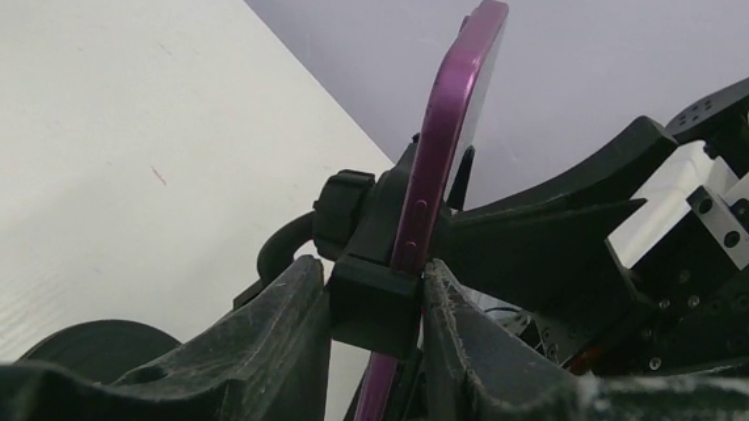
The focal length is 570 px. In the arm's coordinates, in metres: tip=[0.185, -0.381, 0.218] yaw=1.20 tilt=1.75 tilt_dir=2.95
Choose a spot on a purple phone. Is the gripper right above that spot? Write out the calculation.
Purple phone: pixel (462, 79)
Going straight down, the gripper lands at: (376, 267)
Gap right in the image ≈ -0.024 m (measured in the arm's xy plane; from this camera angle, the point appears right of the landing spot)
Gap up in the image ≈ -0.003 m
Image right, in the arm's axes = (cos(yaw), sin(yaw)) = (cos(1.20), sin(1.20)) = (0.362, 0.932)
Image up, in the arm's axes = (-sin(yaw), cos(yaw)) = (-0.932, 0.362)
Move = gap right * image right + gap up * image up = -0.024 * (0.362, 0.932) + (-0.003) * (-0.932, 0.362) = (-0.006, -0.023) m
Target = tip + move = (0.185, -0.381) + (-0.006, -0.023) = (0.179, -0.404) m
Distance to move = sqrt((-0.006)^2 + (-0.023)^2) = 0.024 m
Lined up (within 0.02 m)? 0.024 >= 0.02, so no
